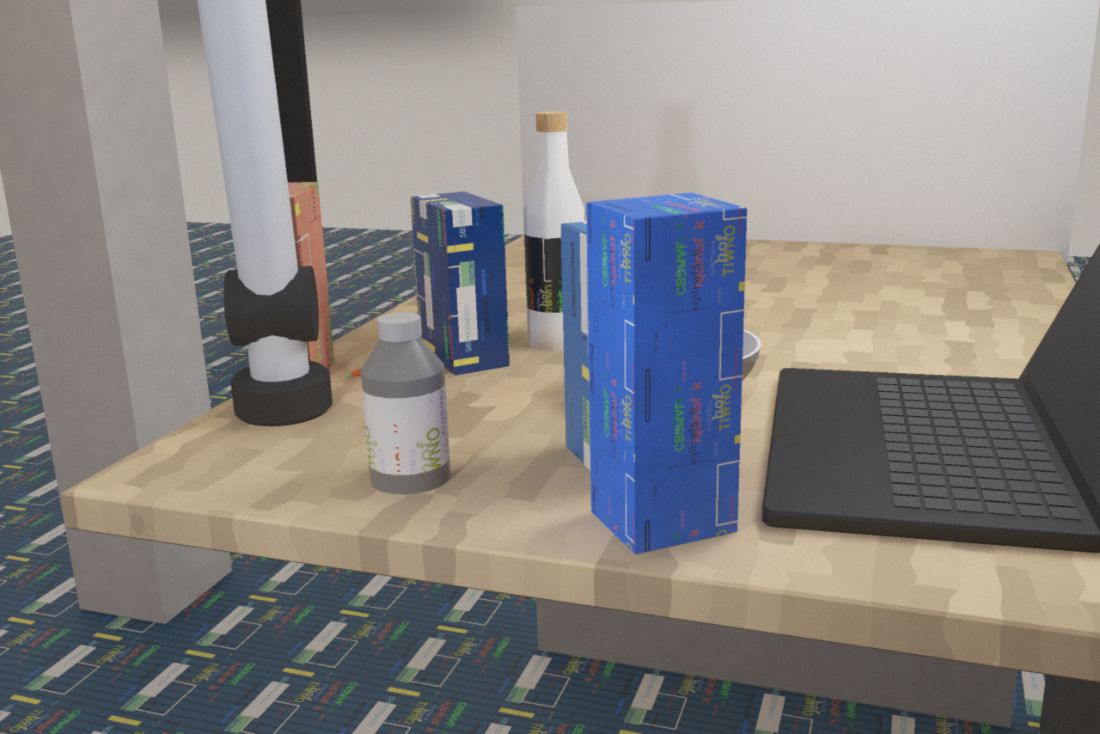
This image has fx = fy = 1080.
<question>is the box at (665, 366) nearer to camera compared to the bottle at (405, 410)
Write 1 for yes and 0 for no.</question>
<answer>1</answer>
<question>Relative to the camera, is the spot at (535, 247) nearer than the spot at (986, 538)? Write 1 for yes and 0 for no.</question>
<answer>0</answer>
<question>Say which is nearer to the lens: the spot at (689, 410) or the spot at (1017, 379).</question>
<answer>The nearer one is the spot at (689, 410).</answer>
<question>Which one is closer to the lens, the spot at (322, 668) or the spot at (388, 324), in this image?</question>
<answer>The spot at (388, 324), by the look of it.</answer>
